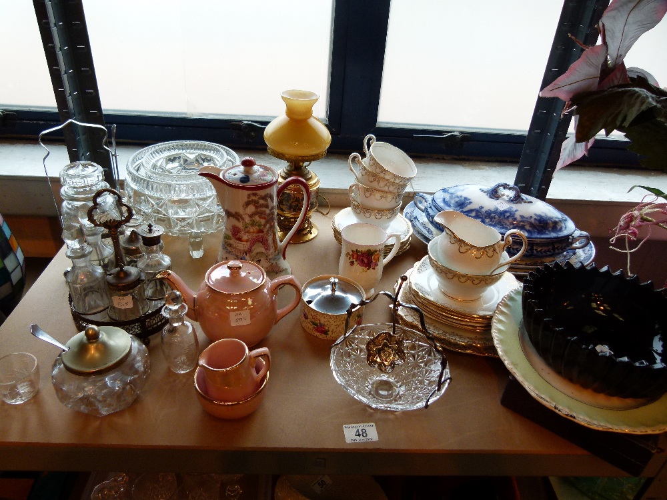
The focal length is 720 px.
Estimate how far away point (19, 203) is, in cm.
144.8
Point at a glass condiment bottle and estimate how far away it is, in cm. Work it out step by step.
Pixel: (179, 336)
Edge pixels: (173, 291), (184, 373)
Size in pixels = √((184 − 173)² + (373 − 291)²) = 83 px
Physical size ≈ 11.4 cm
Depth = focal length × physical size / size in pixels = 720 × 11.4 / 83 = 98.9 cm
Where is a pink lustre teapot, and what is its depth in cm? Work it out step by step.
Pixel: (236, 300)
Edge pixels: (156, 276), (296, 305)
Size in pixels = √((296 − 156)² + (305 − 276)²) = 143 px
Physical size ≈ 19.5 cm
Depth = focal length × physical size / size in pixels = 720 × 19.5 / 143 = 98.2 cm
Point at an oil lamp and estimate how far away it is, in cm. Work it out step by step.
Pixel: (299, 157)
Edge pixels: (296, 242), (297, 90)
Size in pixels = √((297 − 296)² + (242 − 90)²) = 152 px
Physical size ≈ 25.5 cm
Depth = focal length × physical size / size in pixels = 720 × 25.5 / 152 = 120.8 cm
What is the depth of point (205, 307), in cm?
98.0
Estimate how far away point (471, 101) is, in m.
1.601
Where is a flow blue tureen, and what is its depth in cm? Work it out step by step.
Pixel: (507, 216)
Edge pixels: (417, 193), (589, 240)
Size in pixels = √((589 − 417)² + (240 − 193)²) = 178 px
Physical size ≈ 30.1 cm
Depth = focal length × physical size / size in pixels = 720 × 30.1 / 178 = 121.8 cm
